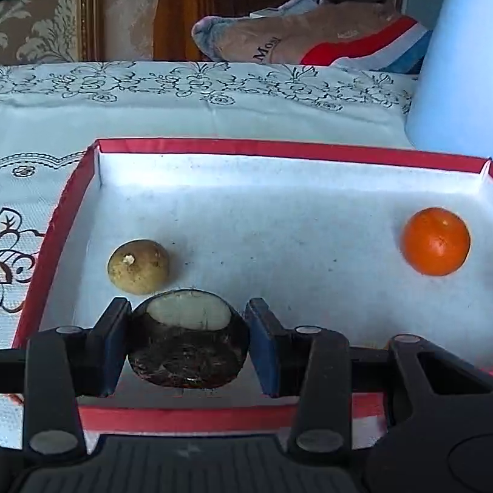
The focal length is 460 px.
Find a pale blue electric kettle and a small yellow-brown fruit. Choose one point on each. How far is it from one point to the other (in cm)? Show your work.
Pale blue electric kettle: at (490, 87), depth: about 33.0 cm
Small yellow-brown fruit: at (136, 265), depth: about 21.5 cm
Gap in the image plane: about 32.1 cm
Depth gap = 33.0 - 21.5 = 11.5 cm
Straight-line distance = sqrt(gap in the image plane^2 + depth gap^2) = sqrt(32.1^2 + 11.5^2) = 34.1 cm
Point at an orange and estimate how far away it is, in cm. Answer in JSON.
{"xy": [436, 240], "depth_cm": 23.2}
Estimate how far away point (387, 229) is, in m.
0.282
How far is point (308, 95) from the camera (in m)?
0.503
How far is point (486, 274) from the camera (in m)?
0.247
